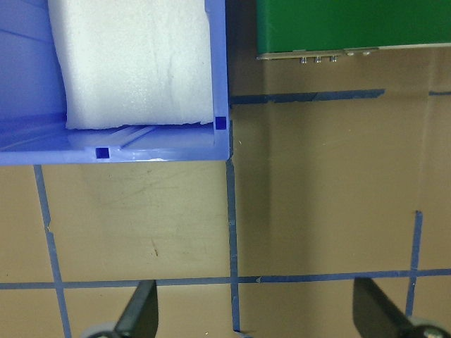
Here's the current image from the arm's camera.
On the wrist camera, does the arm need to shift up or down to be pointed dead at the blue bin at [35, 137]?
Answer:
up
In which direction and by how much should the end effector translate sideways to align with the blue bin? I need it in centimeters.
Answer:
left: 19.7 centimeters
How far forward is the blue bin, measured from the fingertips along where the gripper points? I need it in centimeters.
Answer:
~16.0 centimeters
